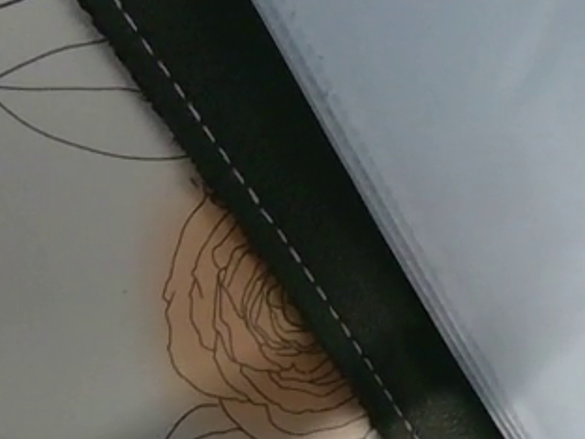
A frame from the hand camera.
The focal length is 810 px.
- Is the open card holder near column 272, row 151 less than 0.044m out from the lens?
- nope
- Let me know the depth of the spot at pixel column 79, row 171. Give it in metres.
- Depth: 0.100m.
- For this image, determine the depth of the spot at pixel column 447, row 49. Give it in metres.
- About 0.103m.
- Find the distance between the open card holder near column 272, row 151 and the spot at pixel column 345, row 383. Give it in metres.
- Approximately 0.034m.
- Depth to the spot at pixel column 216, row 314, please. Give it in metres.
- Close to 0.106m.
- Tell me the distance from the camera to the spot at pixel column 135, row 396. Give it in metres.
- Close to 0.103m.
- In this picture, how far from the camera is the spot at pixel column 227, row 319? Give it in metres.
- About 0.106m.
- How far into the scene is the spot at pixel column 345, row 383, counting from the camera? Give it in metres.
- 0.112m or so.
